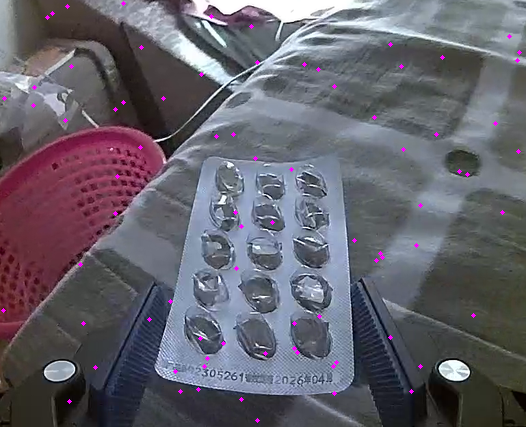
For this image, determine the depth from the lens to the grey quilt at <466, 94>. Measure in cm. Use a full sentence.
The distance from the camera to the grey quilt at <466, 94> comes out to 19.6 cm.
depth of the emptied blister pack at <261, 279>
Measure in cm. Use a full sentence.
The z-distance from the camera to the emptied blister pack at <261, 279> is 13.0 cm.
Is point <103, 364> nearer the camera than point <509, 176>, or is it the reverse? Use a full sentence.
Comparing how far point <103, 364> and point <509, 176> are from the camera, the nearer is point <103, 364>.
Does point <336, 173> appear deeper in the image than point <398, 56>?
No.
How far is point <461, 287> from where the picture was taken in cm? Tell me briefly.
From the lens, point <461, 287> is about 13.5 cm away.
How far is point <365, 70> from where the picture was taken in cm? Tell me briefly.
The photo places point <365, 70> at a depth of 22.4 cm.
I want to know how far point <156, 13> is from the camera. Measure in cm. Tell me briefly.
Point <156, 13> has a depth from the camera of 83.7 cm.
